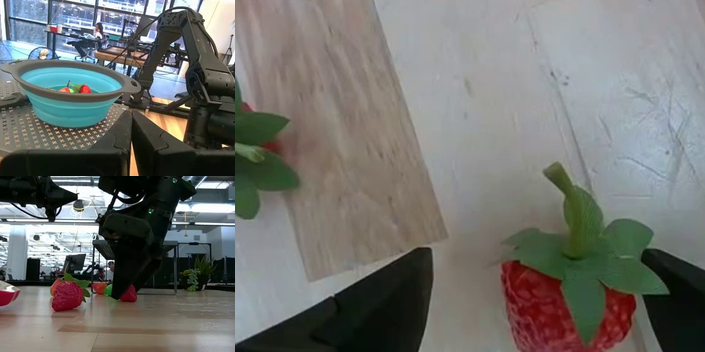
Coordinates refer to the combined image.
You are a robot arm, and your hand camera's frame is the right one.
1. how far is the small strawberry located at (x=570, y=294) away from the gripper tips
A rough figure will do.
29 mm
